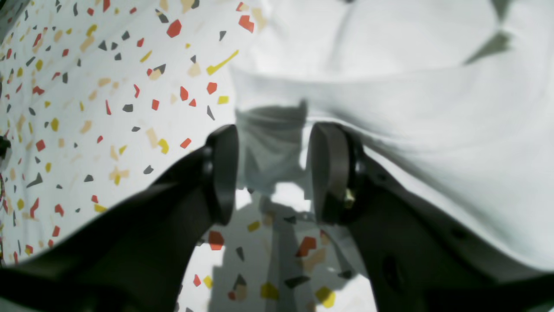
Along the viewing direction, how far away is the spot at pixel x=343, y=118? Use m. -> 0.144m.
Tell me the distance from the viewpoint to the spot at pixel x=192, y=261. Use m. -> 0.169m.
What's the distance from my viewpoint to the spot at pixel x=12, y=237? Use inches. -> 8.8in.
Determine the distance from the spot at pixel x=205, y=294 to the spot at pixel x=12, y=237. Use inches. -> 8.6in.
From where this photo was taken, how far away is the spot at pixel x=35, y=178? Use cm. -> 22.0cm.
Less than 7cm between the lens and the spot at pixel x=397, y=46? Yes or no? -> No.
